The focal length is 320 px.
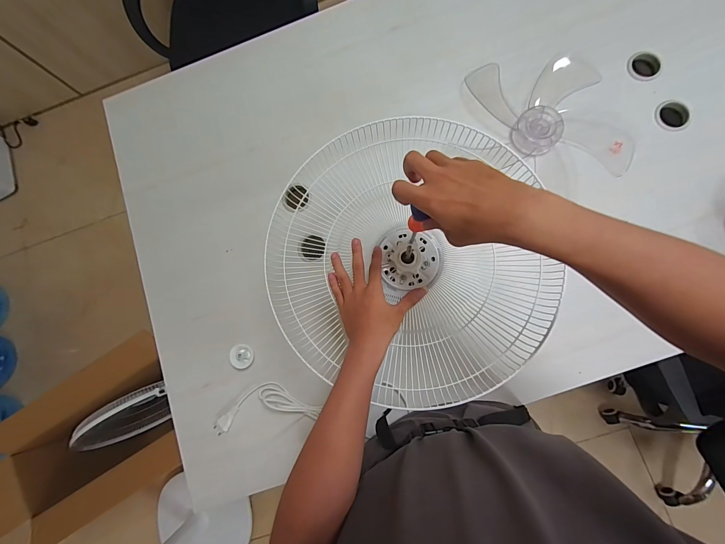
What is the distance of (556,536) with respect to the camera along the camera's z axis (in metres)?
0.23

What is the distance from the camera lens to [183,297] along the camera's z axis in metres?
0.70

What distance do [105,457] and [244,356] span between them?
1.04 metres

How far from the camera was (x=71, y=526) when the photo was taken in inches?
36.23

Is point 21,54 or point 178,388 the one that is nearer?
point 178,388

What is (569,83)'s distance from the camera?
0.69 m

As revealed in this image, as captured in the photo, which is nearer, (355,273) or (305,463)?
(305,463)

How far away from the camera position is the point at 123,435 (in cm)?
125.8

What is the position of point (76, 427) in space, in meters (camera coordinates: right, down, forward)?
(-0.927, 0.506, 1.052)

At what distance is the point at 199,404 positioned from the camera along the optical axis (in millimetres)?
680

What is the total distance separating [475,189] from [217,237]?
593mm

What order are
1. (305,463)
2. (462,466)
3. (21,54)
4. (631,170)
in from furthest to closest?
(21,54)
(631,170)
(305,463)
(462,466)

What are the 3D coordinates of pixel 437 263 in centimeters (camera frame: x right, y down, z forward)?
(12.2, -1.5, 53.2)

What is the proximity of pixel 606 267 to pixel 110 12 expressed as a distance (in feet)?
6.38

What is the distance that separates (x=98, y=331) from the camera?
1490mm

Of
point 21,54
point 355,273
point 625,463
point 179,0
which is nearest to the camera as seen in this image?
point 355,273

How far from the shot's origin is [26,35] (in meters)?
1.30

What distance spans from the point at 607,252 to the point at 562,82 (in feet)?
1.97

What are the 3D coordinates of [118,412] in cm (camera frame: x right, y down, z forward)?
(-86.0, 49.5, 114.2)

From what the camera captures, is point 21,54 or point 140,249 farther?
point 21,54

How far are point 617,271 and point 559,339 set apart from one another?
416 millimetres

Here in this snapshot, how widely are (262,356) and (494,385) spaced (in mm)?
458

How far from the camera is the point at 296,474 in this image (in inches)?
14.91
